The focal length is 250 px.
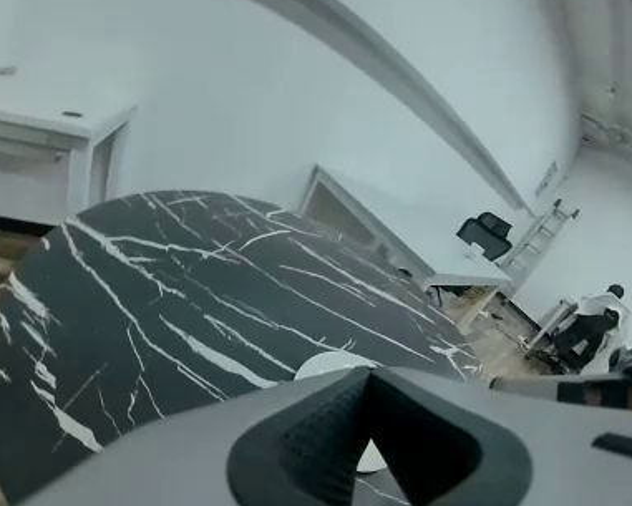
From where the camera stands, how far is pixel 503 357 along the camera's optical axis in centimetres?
192.1

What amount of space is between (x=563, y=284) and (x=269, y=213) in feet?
15.039

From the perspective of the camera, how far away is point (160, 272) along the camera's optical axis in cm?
33.2

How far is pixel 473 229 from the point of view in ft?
6.787

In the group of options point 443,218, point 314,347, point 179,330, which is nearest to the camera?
point 179,330

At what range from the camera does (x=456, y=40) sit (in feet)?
3.526

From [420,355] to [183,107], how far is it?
124.0cm

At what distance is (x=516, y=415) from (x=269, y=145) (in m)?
1.351

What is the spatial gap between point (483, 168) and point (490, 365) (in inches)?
74.98

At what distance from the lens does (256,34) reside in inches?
34.43

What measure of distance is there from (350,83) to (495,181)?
212.0 cm

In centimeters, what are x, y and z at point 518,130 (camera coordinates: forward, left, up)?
(176.4, -190.2, 121.8)

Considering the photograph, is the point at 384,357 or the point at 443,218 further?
the point at 443,218

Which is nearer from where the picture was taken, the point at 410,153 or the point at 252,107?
the point at 252,107

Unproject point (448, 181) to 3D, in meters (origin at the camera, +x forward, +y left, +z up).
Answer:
(1.966, -1.163, 0.648)

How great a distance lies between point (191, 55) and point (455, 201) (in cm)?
233.8

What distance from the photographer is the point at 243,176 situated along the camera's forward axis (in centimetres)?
127.2

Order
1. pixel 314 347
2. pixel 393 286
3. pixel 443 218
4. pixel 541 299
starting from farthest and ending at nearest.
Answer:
pixel 541 299 > pixel 443 218 > pixel 393 286 > pixel 314 347

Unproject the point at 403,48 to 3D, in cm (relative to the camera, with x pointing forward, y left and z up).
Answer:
(104.0, -41.5, 108.8)

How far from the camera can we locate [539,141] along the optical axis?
79.77 inches

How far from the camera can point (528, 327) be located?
114.16 inches

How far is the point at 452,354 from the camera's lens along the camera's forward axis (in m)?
0.440

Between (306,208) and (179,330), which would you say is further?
(306,208)
